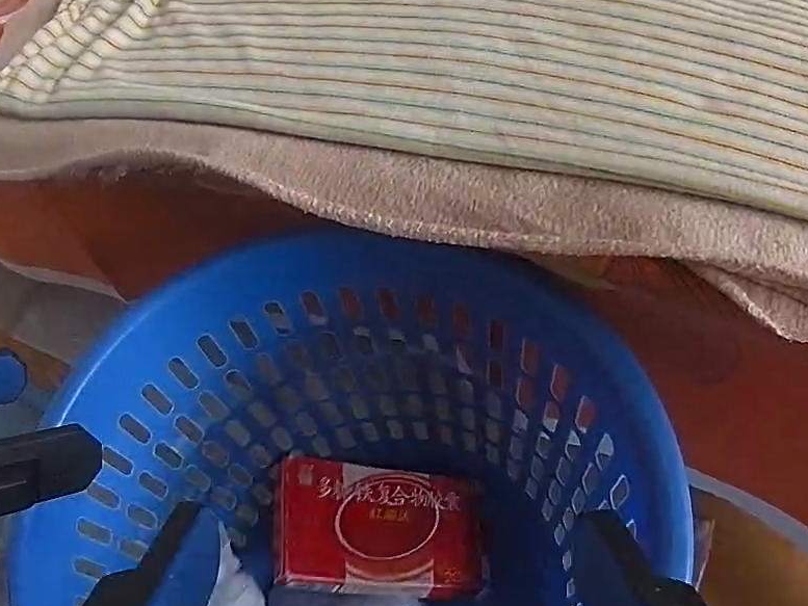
Query: At which pixel can you see a red box, and how far away, in cm?
Result: (381, 536), 37.5 centimeters
Query: Find the blue slotted basket and give the pixel.
Result: (136, 453)
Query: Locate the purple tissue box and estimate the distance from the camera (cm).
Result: not visible
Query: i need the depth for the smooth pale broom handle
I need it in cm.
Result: no smooth pale broom handle visible
